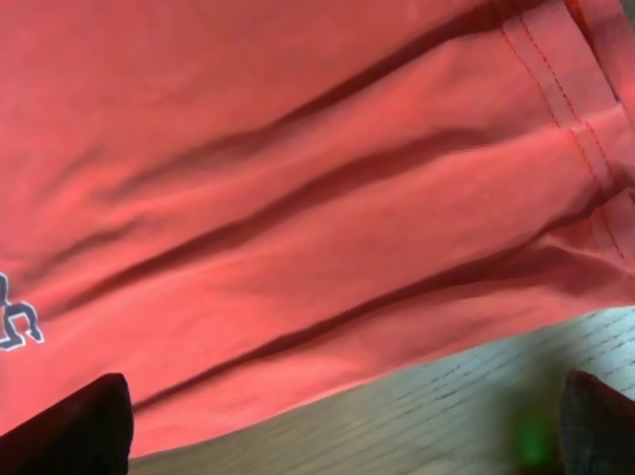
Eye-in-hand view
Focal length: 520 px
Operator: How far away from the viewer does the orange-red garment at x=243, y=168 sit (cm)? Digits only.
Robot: 23.5
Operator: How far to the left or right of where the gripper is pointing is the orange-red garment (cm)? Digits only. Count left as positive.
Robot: +4.5
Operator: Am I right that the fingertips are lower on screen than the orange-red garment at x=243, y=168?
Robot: yes
